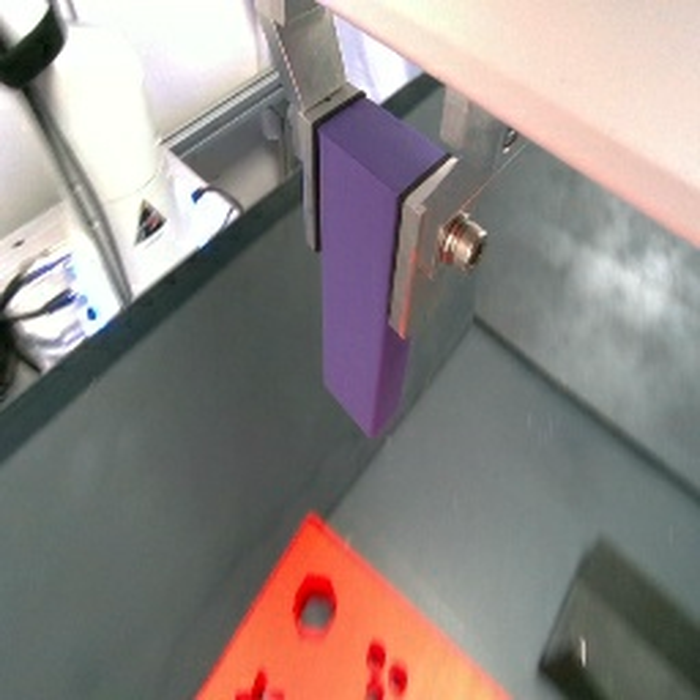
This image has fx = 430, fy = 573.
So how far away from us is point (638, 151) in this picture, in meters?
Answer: 0.064 metres.
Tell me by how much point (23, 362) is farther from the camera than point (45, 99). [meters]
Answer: 0.165 metres.
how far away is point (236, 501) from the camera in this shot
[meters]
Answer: 0.379 metres.
